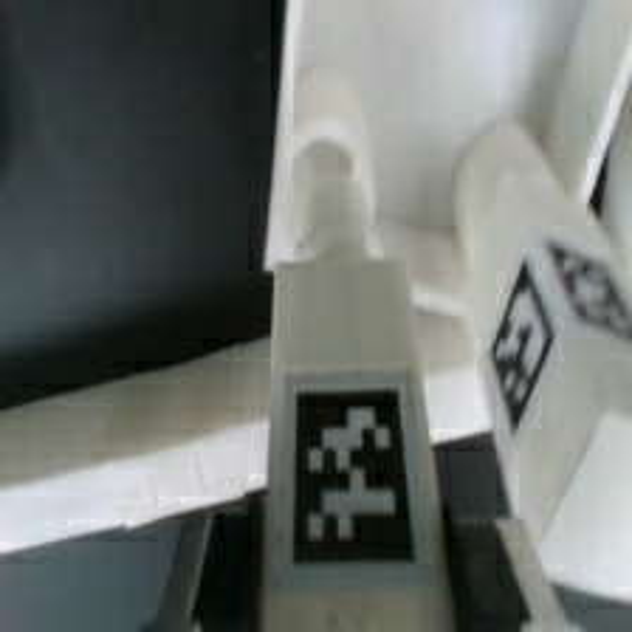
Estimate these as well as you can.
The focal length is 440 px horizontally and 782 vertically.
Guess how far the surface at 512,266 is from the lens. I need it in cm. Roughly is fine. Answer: 12
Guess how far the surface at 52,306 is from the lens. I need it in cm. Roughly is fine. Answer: 19
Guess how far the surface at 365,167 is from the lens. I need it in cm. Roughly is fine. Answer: 14
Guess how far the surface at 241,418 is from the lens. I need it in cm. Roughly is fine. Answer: 18
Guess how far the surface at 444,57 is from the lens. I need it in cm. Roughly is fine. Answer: 16
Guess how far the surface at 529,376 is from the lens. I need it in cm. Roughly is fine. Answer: 11
